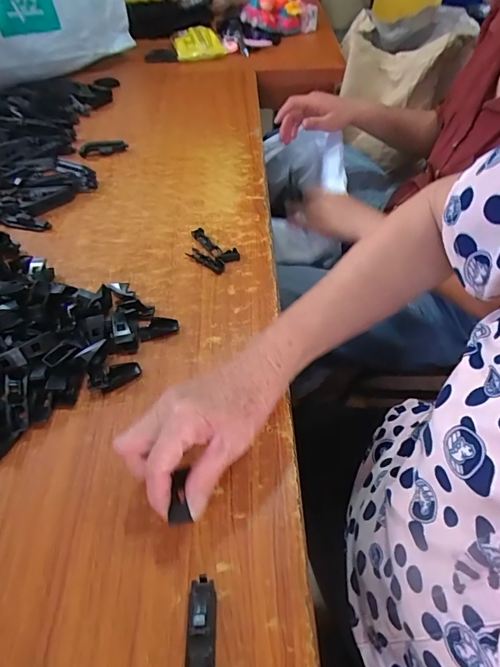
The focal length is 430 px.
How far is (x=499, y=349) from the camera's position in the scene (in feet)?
0.838

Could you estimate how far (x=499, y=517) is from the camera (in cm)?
21.3

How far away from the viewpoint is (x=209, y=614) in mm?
288

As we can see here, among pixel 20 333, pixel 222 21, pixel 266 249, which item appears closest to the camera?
pixel 20 333

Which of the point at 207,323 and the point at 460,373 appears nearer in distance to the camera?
the point at 460,373

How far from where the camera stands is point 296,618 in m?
0.298

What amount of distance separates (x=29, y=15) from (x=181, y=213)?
49.7 cm

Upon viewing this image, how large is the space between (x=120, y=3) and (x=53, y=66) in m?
0.192

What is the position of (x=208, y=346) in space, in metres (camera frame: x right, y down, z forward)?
(-0.043, 0.013, 0.448)

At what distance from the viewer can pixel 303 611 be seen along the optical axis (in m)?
0.300

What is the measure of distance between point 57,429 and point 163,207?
337 mm

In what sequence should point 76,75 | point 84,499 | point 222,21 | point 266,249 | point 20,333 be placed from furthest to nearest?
point 222,21
point 76,75
point 266,249
point 20,333
point 84,499

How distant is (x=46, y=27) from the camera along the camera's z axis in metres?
0.763

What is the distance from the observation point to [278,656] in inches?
11.22

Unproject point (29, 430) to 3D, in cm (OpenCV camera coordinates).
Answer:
(-19.9, 8.8, 38.6)

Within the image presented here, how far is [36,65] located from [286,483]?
87.9cm

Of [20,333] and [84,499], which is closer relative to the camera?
[84,499]

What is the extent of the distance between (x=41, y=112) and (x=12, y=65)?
0.146m

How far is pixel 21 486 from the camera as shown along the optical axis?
1.164 feet

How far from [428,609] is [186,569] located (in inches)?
6.51

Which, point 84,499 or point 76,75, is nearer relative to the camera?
point 84,499

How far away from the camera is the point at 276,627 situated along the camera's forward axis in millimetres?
295

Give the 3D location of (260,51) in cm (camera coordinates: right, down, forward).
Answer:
(2.4, -62.5, 95.0)
